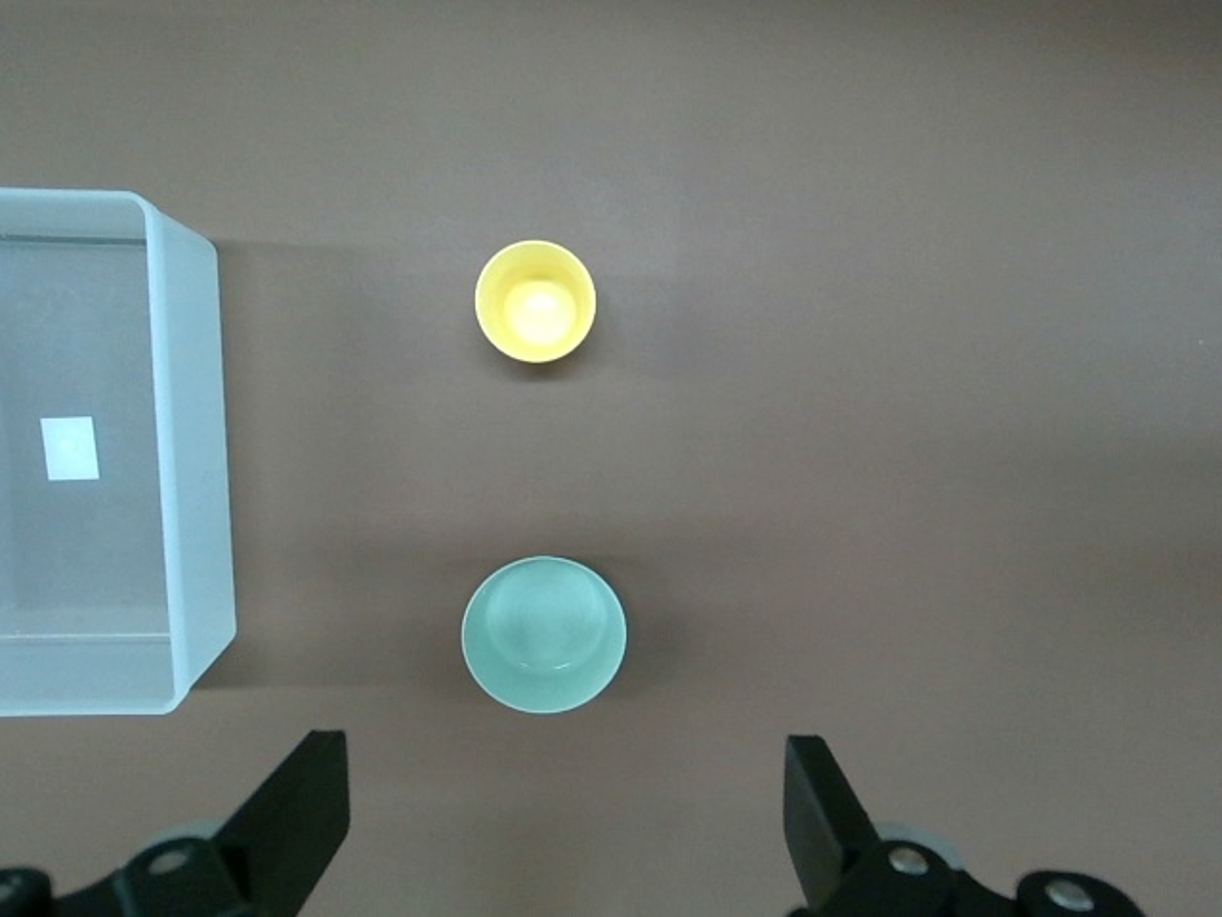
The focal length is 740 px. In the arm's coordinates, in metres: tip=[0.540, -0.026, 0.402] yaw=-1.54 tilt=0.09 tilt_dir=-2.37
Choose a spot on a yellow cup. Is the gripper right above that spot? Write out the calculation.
Yellow cup: pixel (537, 287)
Where the gripper would land: (570, 465)
Offset right in the picture ≈ -0.021 m
Offset up in the picture ≈ 0.133 m
Picture right, in the arm's axes = (cos(yaw), sin(yaw)) = (cos(-1.54), sin(-1.54)) = (0.031, -1.000)
Picture up, in the arm's axes = (-sin(yaw), cos(yaw)) = (1.000, 0.031)
Move = offset right × picture right + offset up × picture up = -0.021 × (0.031, -1.000) + 0.133 × (1.000, 0.031) = (0.132, 0.025) m
Goal = tip + move = (0.540, -0.026) + (0.132, 0.025) = (0.672, -0.001) m
Length of the move = √(0.132² + 0.025²) = 0.134 m
Lined up (within 0.02 m)? 0.134 ≥ 0.02, so no
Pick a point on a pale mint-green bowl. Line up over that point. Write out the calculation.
Pale mint-green bowl: pixel (545, 629)
Where the gripper would land: (570, 465)
Offset right in the picture ≈ -0.023 m
Offset up in the picture ≈ -0.131 m
Picture right, in the arm's axes = (cos(yaw), sin(yaw)) = (cos(-1.54), sin(-1.54)) = (0.031, -1.000)
Picture up, in the arm's axes = (-sin(yaw), cos(yaw)) = (1.000, 0.031)
Move = offset right × picture right + offset up × picture up = -0.023 × (0.031, -1.000) + (-0.131) × (1.000, 0.031) = (-0.132, 0.019) m
Goal = tip + move = (0.540, -0.026) + (-0.132, 0.019) = (0.408, -0.007) m
Length of the move = √((-0.132)² + 0.019²) = 0.133 m
Lined up to begin with (within 0.02 m)? 0.133 ≥ 0.02, so no
